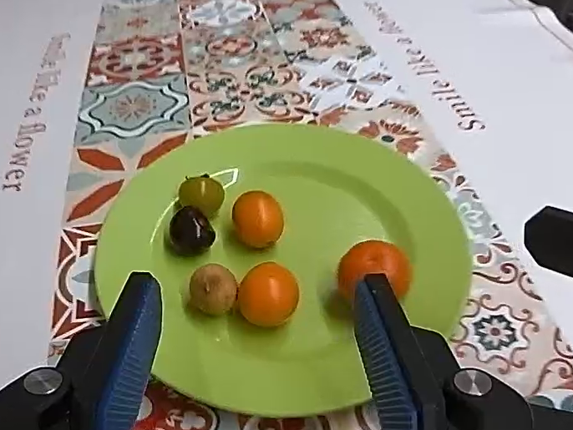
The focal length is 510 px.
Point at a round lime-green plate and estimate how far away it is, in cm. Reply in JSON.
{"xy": [314, 156], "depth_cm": 36.3}
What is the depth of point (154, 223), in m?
0.32
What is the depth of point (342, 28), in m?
0.56
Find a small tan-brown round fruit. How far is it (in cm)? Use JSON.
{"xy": [214, 291], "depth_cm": 26.1}
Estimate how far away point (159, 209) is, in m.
0.33
